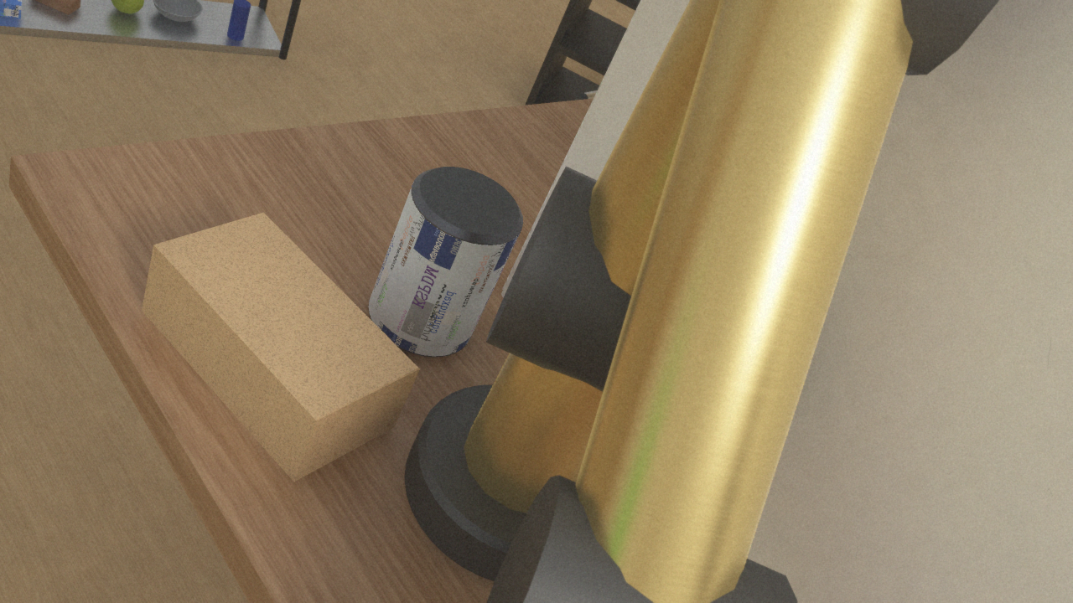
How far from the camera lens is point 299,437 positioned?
1.822 ft

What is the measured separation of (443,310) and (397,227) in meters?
0.060

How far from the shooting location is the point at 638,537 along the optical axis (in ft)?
1.258

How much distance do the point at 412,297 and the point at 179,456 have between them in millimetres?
169

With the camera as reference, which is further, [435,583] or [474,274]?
[474,274]

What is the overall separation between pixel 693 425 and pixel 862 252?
0.157 meters

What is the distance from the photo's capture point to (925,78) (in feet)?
1.474

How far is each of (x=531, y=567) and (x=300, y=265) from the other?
0.297 metres

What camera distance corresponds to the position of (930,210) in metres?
0.449

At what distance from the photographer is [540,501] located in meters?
0.442

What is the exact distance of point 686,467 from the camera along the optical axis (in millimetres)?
378

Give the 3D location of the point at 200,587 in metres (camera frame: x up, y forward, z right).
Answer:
(-0.343, 1.228, -0.403)

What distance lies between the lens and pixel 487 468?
56.7 cm

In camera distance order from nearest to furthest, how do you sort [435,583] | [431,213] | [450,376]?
[435,583], [431,213], [450,376]

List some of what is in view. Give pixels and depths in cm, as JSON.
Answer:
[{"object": "box", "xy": [277, 342], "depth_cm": 56.9}]

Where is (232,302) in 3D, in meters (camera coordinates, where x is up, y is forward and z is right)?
(-0.001, 0.578, -0.172)

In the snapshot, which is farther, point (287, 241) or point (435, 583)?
point (287, 241)

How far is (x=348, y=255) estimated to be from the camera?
731 millimetres
